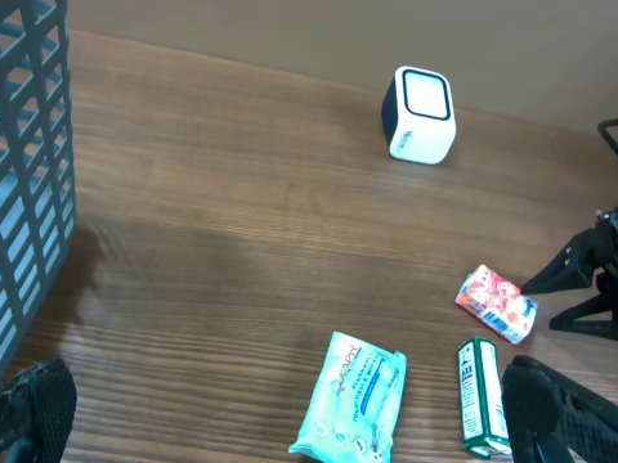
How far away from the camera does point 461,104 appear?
77.3cm

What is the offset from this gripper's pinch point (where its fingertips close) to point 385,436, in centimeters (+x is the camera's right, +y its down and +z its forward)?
(6.4, 12.4, 22.8)

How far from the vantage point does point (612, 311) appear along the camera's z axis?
0.41 metres

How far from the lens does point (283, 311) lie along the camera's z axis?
0.40m

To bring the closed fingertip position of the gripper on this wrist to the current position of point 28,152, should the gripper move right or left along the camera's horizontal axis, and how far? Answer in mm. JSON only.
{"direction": "left", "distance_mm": 178}

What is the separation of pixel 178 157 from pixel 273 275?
0.657 ft

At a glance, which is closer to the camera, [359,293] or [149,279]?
[149,279]

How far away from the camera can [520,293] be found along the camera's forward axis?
17.97 inches

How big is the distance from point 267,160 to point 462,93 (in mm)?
420

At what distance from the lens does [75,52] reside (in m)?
0.60

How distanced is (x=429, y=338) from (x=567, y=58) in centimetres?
58.2

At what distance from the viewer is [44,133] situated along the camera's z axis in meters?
0.25

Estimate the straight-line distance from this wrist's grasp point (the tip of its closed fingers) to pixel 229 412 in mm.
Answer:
264

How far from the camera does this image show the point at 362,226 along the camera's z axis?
505 millimetres

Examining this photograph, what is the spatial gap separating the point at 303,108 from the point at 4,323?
49.3 cm

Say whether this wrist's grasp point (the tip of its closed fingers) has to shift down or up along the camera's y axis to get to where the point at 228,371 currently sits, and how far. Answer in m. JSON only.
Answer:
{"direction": "down", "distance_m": 0.084}

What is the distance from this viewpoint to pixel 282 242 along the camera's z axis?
0.46 m

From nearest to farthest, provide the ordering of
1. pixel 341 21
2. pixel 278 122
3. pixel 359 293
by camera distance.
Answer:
pixel 359 293 → pixel 278 122 → pixel 341 21

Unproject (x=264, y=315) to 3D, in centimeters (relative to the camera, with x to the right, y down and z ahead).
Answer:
(-4.2, 7.9, 39.2)

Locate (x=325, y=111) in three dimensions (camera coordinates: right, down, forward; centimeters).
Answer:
(2.4, -18.8, 65.5)

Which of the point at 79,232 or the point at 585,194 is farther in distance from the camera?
the point at 585,194

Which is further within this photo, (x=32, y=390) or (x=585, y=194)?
(x=585, y=194)

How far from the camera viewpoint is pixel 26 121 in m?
0.24

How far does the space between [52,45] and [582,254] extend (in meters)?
0.45

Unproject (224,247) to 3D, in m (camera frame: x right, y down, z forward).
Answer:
(-0.088, 0.017, 0.434)

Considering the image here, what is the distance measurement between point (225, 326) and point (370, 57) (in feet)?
1.73

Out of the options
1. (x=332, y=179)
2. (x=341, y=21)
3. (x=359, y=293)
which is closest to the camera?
(x=359, y=293)
